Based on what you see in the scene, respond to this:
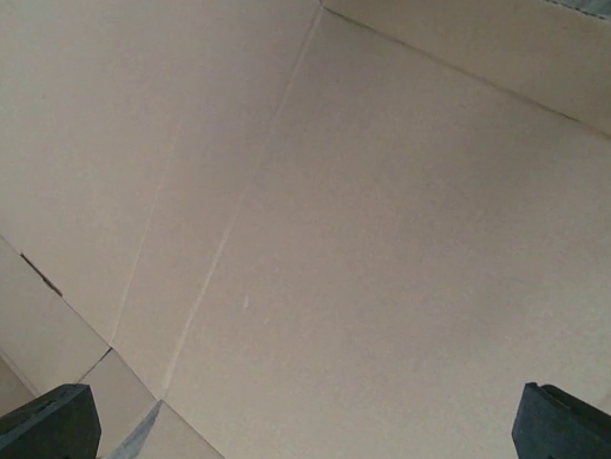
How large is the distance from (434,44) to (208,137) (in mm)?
128

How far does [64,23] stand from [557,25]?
29.4 centimetres

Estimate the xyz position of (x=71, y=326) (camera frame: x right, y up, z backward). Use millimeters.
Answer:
(-179, -74, -345)

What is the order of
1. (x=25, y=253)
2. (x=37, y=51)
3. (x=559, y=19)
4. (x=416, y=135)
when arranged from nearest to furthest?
(x=559, y=19) < (x=416, y=135) < (x=37, y=51) < (x=25, y=253)

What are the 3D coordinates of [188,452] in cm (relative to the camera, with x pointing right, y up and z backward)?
(-7.8, -14.8, -29.7)

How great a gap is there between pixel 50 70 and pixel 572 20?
1.038 ft

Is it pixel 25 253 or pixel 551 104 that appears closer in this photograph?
pixel 551 104

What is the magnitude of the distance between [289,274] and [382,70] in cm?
10.9

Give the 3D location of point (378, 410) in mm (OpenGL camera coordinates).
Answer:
(36, -89, -224)

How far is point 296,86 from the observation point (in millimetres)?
226

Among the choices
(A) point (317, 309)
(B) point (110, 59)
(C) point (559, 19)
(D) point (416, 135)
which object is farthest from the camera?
(B) point (110, 59)

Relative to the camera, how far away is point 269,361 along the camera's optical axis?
9.99 inches

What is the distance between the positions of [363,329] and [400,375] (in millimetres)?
27

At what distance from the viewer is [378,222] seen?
212mm

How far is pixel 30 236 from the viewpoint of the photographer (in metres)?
0.359

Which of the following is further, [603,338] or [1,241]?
[1,241]

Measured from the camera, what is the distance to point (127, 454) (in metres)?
0.331

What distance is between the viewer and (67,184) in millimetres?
326

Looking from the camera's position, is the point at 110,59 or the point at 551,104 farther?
the point at 110,59

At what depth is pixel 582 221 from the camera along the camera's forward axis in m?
0.172

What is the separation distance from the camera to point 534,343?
0.185m

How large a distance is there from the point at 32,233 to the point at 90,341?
0.099 metres

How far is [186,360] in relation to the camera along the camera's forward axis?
287 mm
